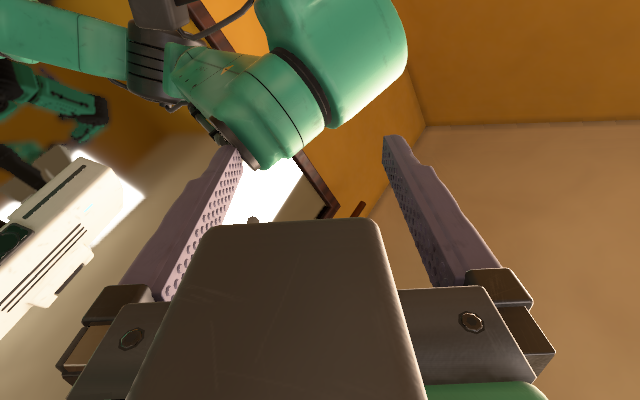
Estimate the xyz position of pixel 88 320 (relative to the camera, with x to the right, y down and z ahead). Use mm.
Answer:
(-57, 30, 71)

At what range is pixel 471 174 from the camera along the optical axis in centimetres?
148.4

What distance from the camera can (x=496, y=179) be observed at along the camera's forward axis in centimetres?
139.1

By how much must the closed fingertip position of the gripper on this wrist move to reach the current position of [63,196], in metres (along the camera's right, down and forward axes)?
(-0.257, 0.023, 0.131)

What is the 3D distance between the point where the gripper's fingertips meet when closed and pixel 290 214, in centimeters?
93.8

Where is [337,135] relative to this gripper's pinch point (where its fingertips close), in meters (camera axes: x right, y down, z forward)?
(0.088, -0.281, 1.219)

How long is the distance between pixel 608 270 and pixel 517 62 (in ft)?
3.111

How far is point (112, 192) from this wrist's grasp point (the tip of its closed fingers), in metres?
0.291

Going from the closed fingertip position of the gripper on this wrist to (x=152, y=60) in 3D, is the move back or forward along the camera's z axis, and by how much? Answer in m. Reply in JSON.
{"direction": "forward", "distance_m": 0.170}

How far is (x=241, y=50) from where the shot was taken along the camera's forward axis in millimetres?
1005

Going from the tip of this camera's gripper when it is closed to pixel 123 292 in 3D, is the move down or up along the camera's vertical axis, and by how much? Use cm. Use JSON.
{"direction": "down", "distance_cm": 5.1}

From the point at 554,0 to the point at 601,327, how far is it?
3.829 ft

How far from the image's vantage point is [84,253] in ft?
1.094

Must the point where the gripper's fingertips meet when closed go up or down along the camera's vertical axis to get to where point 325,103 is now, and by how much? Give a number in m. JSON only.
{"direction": "up", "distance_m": 0.029}

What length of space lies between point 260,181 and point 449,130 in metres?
1.337

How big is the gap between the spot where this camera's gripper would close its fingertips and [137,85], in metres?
0.301

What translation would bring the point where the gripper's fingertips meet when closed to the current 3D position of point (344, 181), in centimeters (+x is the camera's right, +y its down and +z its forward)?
(12.9, -6.7, 130.3)

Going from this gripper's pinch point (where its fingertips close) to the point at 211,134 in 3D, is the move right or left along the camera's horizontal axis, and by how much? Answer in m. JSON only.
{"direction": "left", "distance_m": 0.079}

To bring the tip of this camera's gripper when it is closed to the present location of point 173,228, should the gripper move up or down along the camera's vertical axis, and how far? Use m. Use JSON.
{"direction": "down", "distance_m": 0.037}

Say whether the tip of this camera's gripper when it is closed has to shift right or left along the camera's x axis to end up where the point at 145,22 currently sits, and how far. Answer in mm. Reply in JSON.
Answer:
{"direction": "left", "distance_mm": 94}
